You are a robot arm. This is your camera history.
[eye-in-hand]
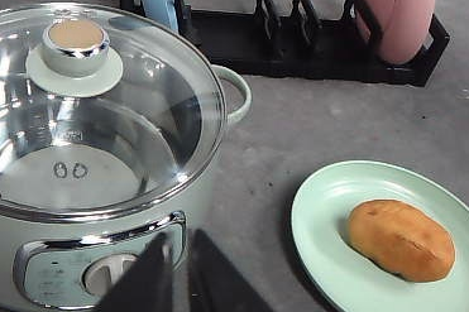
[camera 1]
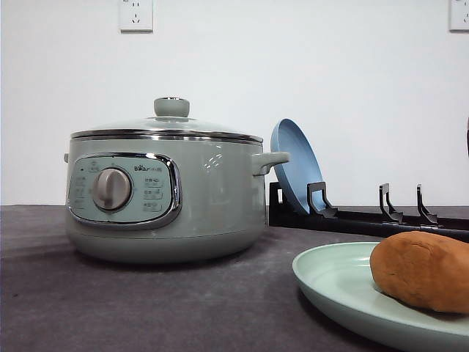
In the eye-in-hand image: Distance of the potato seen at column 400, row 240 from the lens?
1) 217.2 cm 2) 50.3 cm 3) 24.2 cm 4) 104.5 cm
2
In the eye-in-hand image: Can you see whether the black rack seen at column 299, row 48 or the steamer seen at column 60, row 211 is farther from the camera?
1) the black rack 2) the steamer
1
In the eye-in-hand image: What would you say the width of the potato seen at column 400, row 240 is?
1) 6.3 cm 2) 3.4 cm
1
